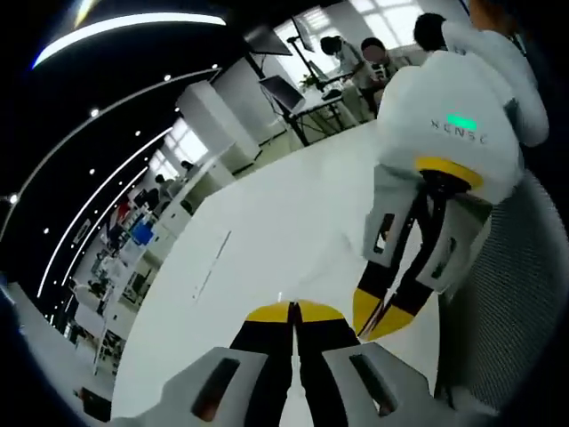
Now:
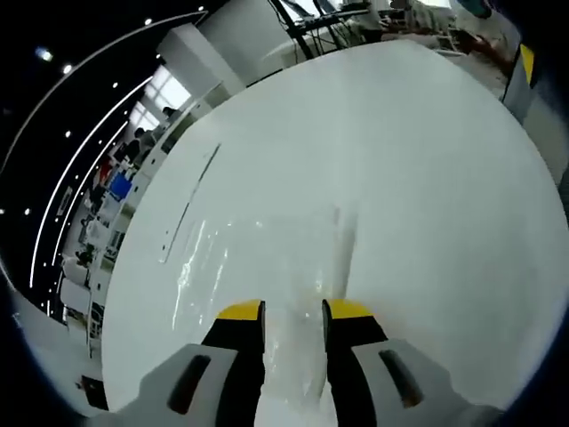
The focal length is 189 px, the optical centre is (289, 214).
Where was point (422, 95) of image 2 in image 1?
[349, 206]
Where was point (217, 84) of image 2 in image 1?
[232, 143]
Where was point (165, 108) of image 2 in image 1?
[184, 162]
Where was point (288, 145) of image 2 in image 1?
[266, 246]
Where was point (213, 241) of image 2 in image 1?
[225, 296]
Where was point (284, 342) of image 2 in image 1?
hidden
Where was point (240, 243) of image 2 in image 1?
[238, 298]
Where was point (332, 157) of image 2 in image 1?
[283, 258]
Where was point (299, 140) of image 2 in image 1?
[272, 243]
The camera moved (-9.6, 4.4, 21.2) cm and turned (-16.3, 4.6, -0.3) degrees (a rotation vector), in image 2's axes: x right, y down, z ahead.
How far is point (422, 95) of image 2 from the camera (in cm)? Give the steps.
In image 1: (349, 206)
Lens distortion: too large to triangulate
Depth by eye ~ 18.4 cm
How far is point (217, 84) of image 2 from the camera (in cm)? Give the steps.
In image 1: (232, 143)
Lens distortion: too large to triangulate
Depth by eye ~ 327.2 cm
